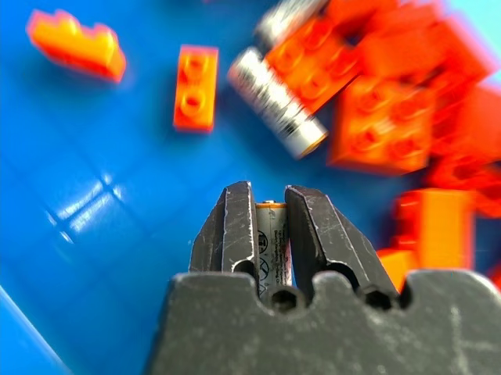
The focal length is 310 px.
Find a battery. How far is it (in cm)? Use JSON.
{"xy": [298, 129], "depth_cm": 14.0}
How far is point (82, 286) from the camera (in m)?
0.14
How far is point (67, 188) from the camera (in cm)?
14.9
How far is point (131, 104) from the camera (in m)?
0.16
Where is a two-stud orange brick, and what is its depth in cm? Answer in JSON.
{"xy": [197, 70], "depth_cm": 14.6}
